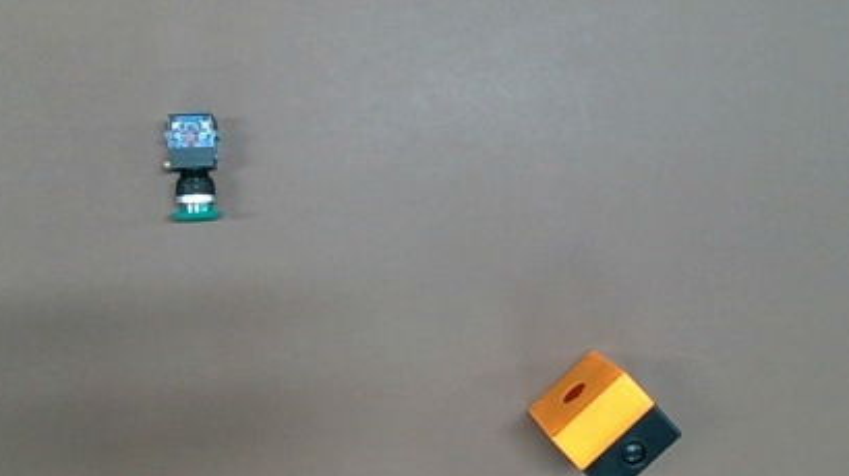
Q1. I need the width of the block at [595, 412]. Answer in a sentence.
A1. The estimated width of the block at [595, 412] is 91 mm.

